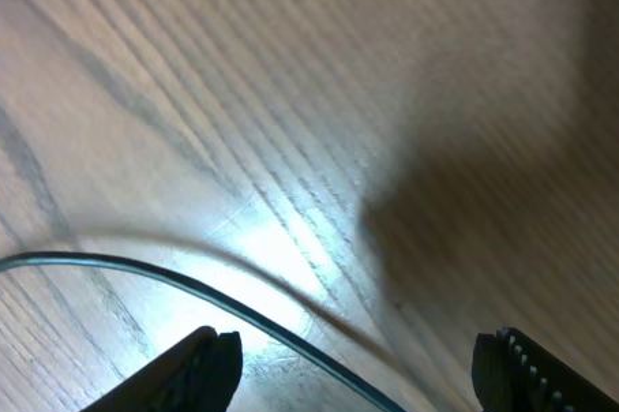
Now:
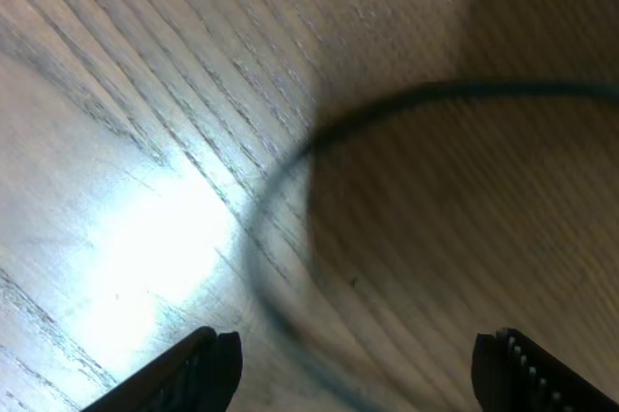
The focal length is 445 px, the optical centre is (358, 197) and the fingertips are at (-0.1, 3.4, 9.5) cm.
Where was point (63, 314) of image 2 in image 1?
[149, 324]
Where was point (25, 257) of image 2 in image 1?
[125, 272]
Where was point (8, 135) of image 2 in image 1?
[122, 171]
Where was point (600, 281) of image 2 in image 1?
out of view
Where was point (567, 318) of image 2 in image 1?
out of view
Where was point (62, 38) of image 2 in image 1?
[166, 96]
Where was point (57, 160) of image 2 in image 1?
[156, 190]
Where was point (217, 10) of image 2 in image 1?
[283, 68]
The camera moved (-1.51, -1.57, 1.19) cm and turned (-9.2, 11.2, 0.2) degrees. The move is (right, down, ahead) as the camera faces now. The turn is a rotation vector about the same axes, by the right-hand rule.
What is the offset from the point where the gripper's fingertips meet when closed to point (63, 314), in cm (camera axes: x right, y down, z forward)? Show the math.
Same point in image 1: (149, 324)
Lens distortion: small
With the camera's turn undone = (149, 324) rotated by (9.2, -11.2, -0.2) degrees = (41, 261)
Shift in y = 261 - 314 = -53 px
Pixels from centre = 261 - 197 = 64 px
Depth = (focal length * move down - pixels from centre * move ahead) / shift = (445 * (-1.57) - 64 * 1.19) / (-53) = (-698.65 - 76.16) / (-53) = -774.81 / (-53) = 14.6 cm
Right of the camera = (x - centre x) * depth / focal length = (63 - 358) * 14.6 / 445 = -9.7 cm
Down from the camera = (y - centre y) * depth / focal length = (314 - 197) * 14.6 / 445 = 3.8 cm
Offset = (right, down, depth) - fingertips = (-9.7, 3.8, 14.6) - (-0.1, 3.4, 9.5) = (-9.6, 0.4, 5.1) cm
Between the fingers? no
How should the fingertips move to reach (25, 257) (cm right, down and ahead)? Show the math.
Same point in image 1: (125, 272)
Lens distortion: small
With the camera's turn undone = (125, 272) rotated by (9.2, -11.2, -0.2) degrees = (5, 206)
Shift in y = 206 - 257 = -51 px
Pixels from centre = 206 - 197 = 9 px
Depth = (focal length * move down - pixels from centre * move ahead) / shift = (445 * (-1.57) - 9 * 1.19) / (-51) = (-698.65 - 10.71) / (-51) = -709.36 / (-51) = 13.9 cm
Right of the camera ~ -10.6 cm
Down from the camera ~ 1.9 cm
Offset = (right, down, depth) - fingertips = (-10.6, 1.9, 13.9) - (-0.1, 3.4, 9.5) = (-10.5, -1.5, 4.4) cm
Between the fingers? no
